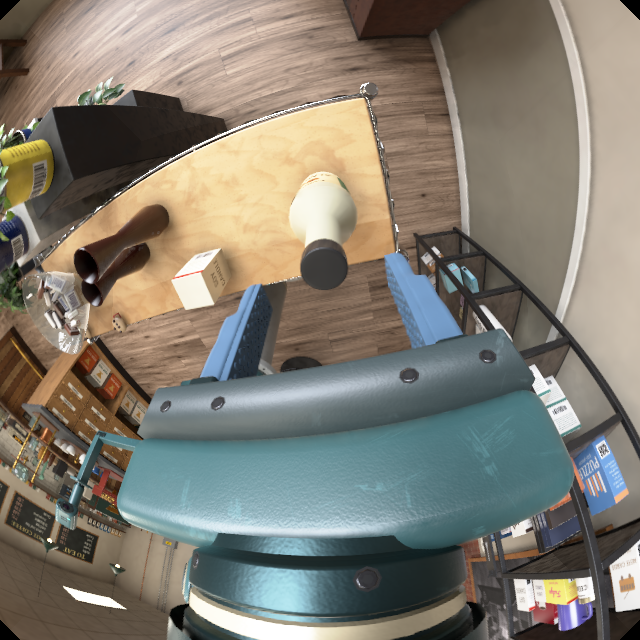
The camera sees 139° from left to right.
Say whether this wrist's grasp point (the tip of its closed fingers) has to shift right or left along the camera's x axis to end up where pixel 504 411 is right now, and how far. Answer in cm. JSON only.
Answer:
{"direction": "right", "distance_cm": 3.4}

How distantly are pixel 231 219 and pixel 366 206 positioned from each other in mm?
230

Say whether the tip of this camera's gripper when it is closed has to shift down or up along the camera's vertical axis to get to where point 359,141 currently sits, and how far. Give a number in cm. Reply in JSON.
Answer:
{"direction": "up", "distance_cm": 25.2}

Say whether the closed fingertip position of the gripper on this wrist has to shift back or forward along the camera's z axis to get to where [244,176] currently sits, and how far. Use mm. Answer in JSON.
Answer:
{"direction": "forward", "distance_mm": 221}

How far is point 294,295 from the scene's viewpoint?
5.139 ft

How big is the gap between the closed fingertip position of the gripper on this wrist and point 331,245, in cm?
2.7

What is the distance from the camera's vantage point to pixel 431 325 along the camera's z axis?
0.086m

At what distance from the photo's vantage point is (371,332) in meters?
1.735

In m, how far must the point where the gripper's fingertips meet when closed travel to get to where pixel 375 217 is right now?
0.317

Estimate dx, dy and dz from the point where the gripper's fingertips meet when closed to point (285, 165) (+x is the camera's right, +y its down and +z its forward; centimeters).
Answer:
(-5.7, -22.1, 21.2)

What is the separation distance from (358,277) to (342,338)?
1.531 feet

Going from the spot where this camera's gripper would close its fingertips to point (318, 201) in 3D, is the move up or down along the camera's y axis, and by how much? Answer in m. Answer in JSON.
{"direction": "up", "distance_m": 0.089}

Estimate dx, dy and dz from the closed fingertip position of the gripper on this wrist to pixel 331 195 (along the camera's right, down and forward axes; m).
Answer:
(0.008, -0.098, 0.082)

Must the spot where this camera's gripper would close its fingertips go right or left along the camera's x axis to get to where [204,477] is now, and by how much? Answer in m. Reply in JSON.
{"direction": "left", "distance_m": 0.029}

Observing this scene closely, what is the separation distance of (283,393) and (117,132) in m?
0.679

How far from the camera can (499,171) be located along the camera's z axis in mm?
754

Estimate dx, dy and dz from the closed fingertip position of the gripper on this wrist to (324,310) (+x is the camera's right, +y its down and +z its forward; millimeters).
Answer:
(25, -37, 1480)

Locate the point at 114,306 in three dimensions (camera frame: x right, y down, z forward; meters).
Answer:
(-0.518, -0.034, 0.526)

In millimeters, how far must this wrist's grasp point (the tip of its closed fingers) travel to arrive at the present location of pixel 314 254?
21

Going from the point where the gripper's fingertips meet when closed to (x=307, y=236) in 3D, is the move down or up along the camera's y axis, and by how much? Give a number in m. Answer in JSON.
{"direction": "up", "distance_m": 0.043}
